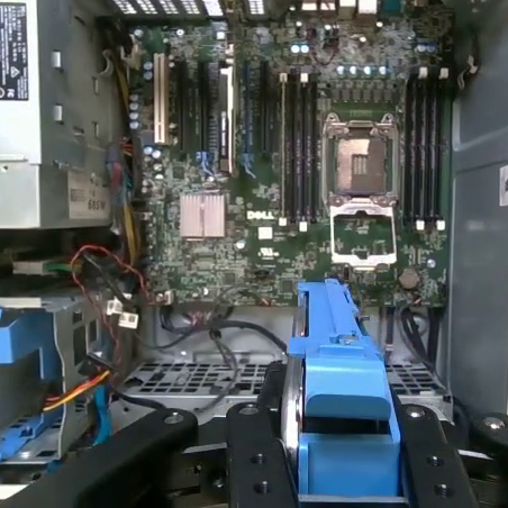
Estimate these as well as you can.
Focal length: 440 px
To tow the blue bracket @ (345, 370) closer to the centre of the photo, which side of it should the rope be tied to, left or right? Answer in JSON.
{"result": "left"}
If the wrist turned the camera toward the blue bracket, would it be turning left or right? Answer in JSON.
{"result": "right"}
